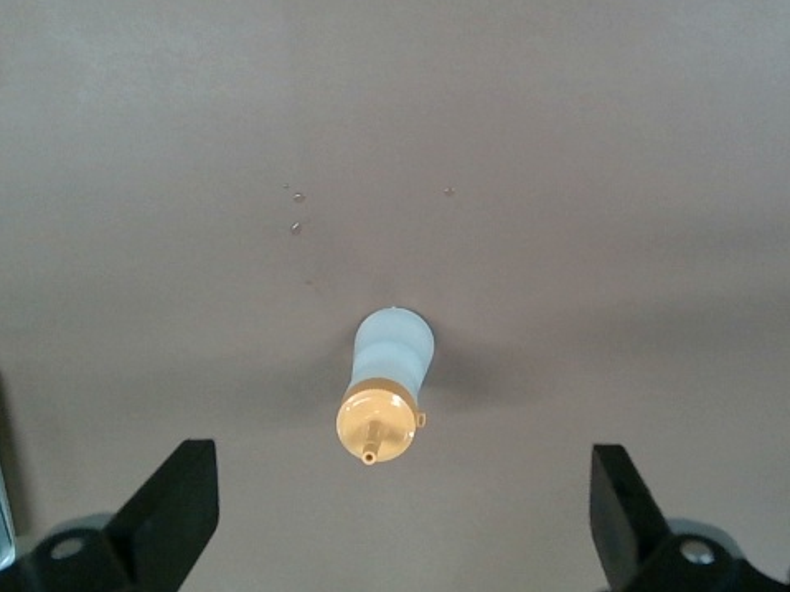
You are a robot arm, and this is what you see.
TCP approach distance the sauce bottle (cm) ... 25.5
